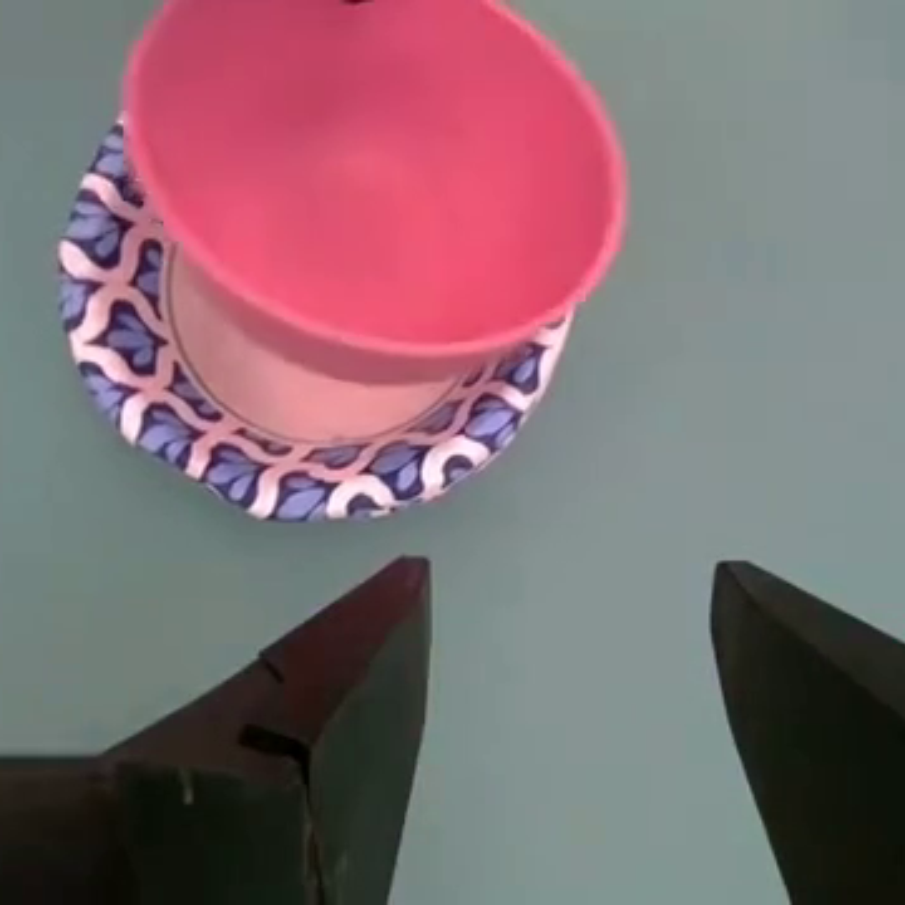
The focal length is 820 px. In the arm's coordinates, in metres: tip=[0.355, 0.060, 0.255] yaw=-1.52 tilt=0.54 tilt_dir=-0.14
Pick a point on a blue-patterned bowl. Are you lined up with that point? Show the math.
Blue-patterned bowl: at (297, 478)
Where the gripper would land: (459, 601)
Gap right in the image ≈ -0.062 m
Gap up in the image ≈ 0.042 m
Image right, in the arm's axes = (cos(yaw), sin(yaw)) = (cos(-1.52), sin(-1.52)) = (0.051, -0.999)
Image up, in the arm's axes = (-sin(yaw), cos(yaw)) = (0.999, 0.051)
Move = gap right * image right + gap up * image up = -0.062 * (0.051, -0.999) + 0.042 * (0.999, 0.051) = (0.039, 0.064) m
New position = tip + move = (0.355, 0.060) + (0.039, 0.064) = (0.394, 0.124) m
Length of the move = sqrt(0.039^2 + 0.064^2) = 0.075 m
Lined up (within 0.02 m)? 0.075 >= 0.02, so no
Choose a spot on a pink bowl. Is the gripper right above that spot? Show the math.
Pink bowl: at (375, 147)
Where the gripper would land: (459, 601)
Gap right in the image ≈ -0.038 m
Gap up in the image ≈ 0.166 m
Image right, in the arm's axes = (cos(yaw), sin(yaw)) = (cos(-1.52), sin(-1.52)) = (0.051, -0.999)
Image up, in the arm's axes = (-sin(yaw), cos(yaw)) = (0.999, 0.051)
Move = gap right * image right + gap up * image up = -0.038 * (0.051, -0.999) + 0.166 * (0.999, 0.051) = (0.164, 0.046) m
New position = tip + move = (0.355, 0.060) + (0.164, 0.046) = (0.519, 0.106) m
Length of the move = sqrt(0.164^2 + 0.046^2) = 0.170 m
Lined up (within 0.02 m)? 0.170 >= 0.02, so no
